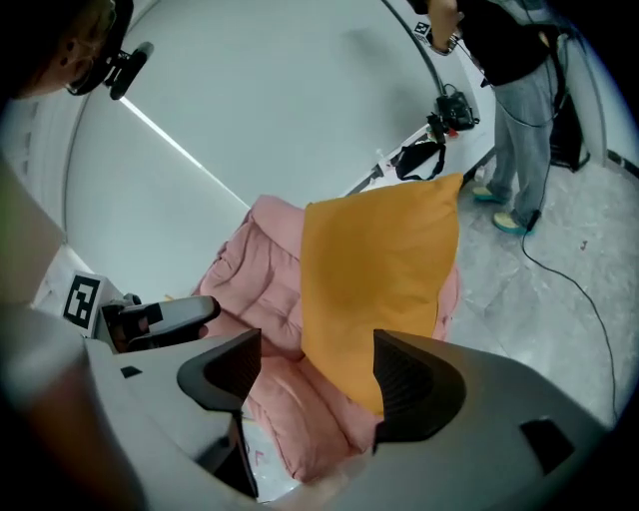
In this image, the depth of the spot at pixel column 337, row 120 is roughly 698 mm.
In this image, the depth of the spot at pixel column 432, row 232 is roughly 180 mm.
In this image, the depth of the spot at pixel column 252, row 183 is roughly 793 mm.
